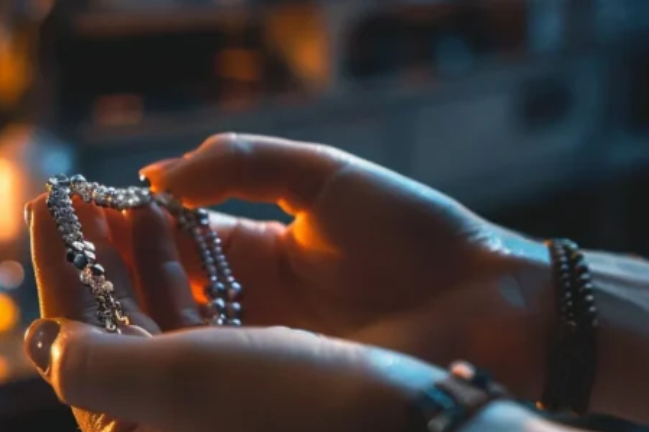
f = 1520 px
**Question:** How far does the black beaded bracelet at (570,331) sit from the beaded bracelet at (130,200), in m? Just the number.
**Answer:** 0.176

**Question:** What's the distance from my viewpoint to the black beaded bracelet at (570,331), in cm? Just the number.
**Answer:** 56.2

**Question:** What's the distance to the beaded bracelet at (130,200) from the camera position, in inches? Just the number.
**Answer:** 19.9

